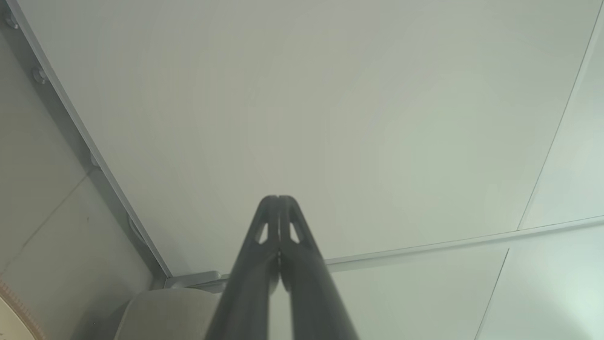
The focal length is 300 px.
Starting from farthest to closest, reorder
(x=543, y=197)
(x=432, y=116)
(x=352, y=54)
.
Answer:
(x=543, y=197) → (x=432, y=116) → (x=352, y=54)

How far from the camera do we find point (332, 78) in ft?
2.199

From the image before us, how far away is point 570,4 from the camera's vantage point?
63.4 centimetres

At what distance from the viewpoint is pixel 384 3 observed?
60.3cm

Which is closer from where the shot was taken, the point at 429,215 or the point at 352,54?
the point at 352,54

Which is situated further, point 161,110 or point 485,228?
point 485,228

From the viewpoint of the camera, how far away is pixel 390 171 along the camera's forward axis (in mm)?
826

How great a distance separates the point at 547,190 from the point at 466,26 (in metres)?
0.595

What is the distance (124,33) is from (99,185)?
0.467 meters

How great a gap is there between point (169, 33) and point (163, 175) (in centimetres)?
34.9

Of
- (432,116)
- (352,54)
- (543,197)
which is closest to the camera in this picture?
(352,54)

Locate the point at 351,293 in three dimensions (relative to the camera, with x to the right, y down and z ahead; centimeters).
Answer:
(17.8, 44.7, 105.9)

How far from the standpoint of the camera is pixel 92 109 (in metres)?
0.637

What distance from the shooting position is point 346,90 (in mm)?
690

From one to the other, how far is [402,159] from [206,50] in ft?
1.812

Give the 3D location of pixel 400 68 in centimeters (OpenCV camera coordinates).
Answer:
(21.8, -22.6, 67.7)

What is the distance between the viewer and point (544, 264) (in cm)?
105.8

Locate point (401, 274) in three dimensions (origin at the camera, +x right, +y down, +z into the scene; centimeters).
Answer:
(34.7, 36.7, 103.4)

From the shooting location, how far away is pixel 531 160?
84.0 cm

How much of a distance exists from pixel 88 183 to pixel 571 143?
1.329m

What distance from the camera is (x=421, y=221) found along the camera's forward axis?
93.4 cm

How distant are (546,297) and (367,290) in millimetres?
760

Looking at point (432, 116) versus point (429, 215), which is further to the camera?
point (429, 215)
